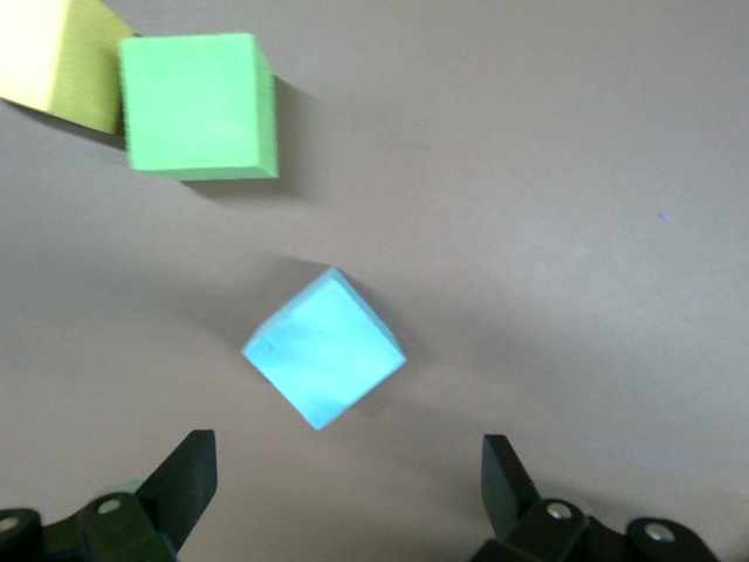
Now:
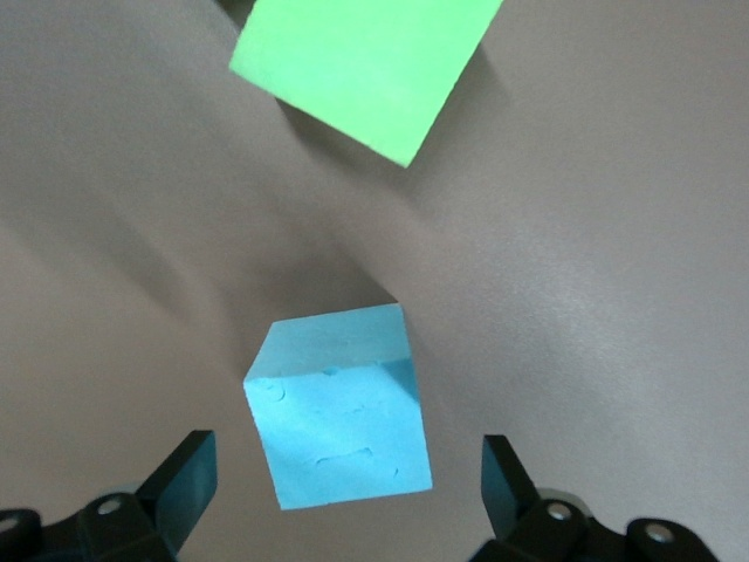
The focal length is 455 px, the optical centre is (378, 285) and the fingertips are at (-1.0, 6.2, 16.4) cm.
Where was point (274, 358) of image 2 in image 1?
[258, 330]
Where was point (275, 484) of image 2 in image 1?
[302, 413]
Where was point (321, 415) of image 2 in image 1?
[303, 347]
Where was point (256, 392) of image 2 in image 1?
[255, 354]
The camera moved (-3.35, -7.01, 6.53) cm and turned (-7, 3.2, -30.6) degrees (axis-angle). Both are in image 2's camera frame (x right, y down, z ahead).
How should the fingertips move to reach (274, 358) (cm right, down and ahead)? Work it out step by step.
Same point in image 1: (258, 330)
Lens distortion: small
With the camera's turn undone = (258, 330) rotated by (7, -3.2, 30.6) degrees = (239, 202)
Disparity in y = 202 − 358 = -156 px
Pixels from centre = 202 − 285 = -83 px
Depth = (focal length × move down − pixels from centre × move ahead) ÷ disparity = (455 × (-7.01) − (-83) × 6.53) ÷ (-156) = (-3189.55 − (-541.99)) ÷ (-156) = -2647.56 ÷ (-156) = 17.0 cm
Right of the camera = (x − centre x) × depth ÷ focal length = (274 − 378) × 17.0 ÷ 455 = -3.9 cm
Down from the camera = (y − centre y) × depth ÷ focal length = (358 − 285) × 17.0 ÷ 455 = 2.7 cm
Offset = (right, down, depth) − fingertips = (-3.9, 2.7, 17.0) − (-1.0, 6.2, 16.4) = (-2.9, -3.5, 0.6) cm
Between the fingers? no
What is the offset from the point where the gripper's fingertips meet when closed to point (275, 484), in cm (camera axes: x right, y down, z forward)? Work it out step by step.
Same point in image 1: (302, 413)
Lens distortion: small
With the camera's turn undone = (302, 413) rotated by (7, -3.2, 30.6) degrees = (238, 296)
Disparity in y = 296 − 484 = -188 px
Pixels from centre = 296 − 285 = 11 px
Depth = (focal length × move down − pixels from centre × move ahead) ÷ disparity = (455 × (-7.01) − 11 × 6.53) ÷ (-188) = (-3189.55 − 71.83) ÷ (-188) = -3261.38 ÷ (-188) = 17.3 cm
Right of the camera = (x − centre x) × depth ÷ focal length = (275 − 378) × 17.3 ÷ 455 = -3.9 cm
Down from the camera = (y − centre y) × depth ÷ focal length = (484 − 285) × 17.3 ÷ 455 = 7.6 cm
Offset = (right, down, depth) − fingertips = (-3.9, 7.6, 17.3) − (-1.0, 6.2, 16.4) = (-2.9, 1.4, 0.9) cm
Between the fingers? maybe
